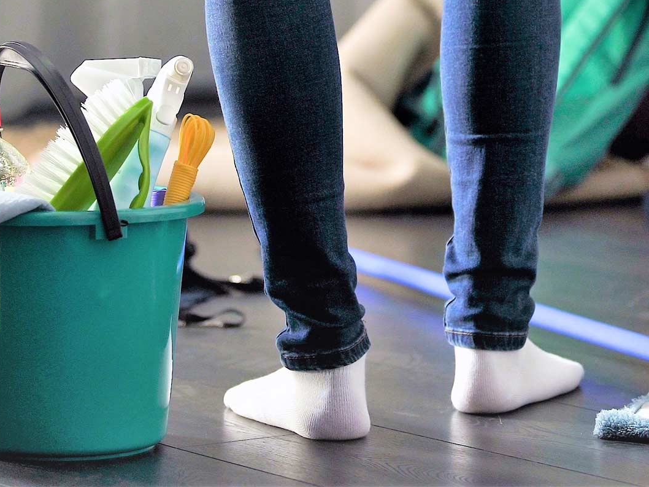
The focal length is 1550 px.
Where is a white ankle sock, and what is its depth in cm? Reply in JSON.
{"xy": [307, 402], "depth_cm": 150.0}
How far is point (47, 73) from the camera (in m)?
1.39
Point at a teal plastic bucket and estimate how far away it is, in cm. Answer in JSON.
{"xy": [67, 333], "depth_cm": 139.5}
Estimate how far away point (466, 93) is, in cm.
157.7
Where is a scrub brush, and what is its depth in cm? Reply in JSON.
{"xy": [114, 147], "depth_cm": 143.0}
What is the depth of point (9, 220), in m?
1.38
